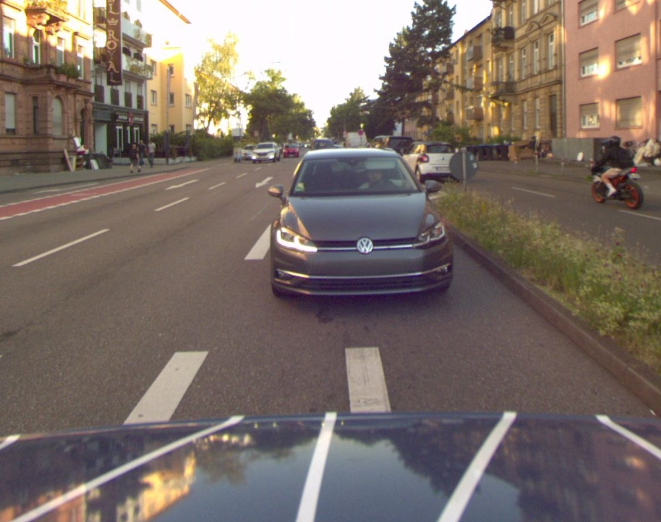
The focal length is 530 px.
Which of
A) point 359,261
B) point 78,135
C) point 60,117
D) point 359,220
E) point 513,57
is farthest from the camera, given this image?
point 513,57

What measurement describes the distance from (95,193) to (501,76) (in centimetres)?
3420

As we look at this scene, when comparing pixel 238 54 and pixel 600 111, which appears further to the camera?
pixel 238 54

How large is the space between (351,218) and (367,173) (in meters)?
1.35

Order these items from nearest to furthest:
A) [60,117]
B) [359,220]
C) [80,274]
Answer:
[359,220]
[80,274]
[60,117]

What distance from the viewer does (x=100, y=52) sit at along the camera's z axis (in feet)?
110

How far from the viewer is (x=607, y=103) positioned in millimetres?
25743

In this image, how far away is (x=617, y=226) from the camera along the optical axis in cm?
1048

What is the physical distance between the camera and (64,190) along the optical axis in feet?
69.2

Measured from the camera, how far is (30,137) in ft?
87.7

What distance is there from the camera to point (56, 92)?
2728 centimetres

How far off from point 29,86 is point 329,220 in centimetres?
2750

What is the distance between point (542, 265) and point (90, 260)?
6484 mm

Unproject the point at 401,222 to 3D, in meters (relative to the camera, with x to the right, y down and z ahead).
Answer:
(0.69, -0.40, 5.24)

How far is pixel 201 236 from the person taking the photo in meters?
9.91

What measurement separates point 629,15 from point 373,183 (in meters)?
23.6

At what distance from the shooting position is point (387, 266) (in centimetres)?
467

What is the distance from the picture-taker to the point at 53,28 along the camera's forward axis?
1080 inches

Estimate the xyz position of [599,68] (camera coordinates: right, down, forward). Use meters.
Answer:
(13.98, -9.96, 25.98)

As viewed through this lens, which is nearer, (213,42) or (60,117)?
(60,117)

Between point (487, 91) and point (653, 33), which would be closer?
point (653, 33)

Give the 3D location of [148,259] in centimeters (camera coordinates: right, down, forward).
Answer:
(-271, -7, 805)

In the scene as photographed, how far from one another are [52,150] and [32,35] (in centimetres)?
620
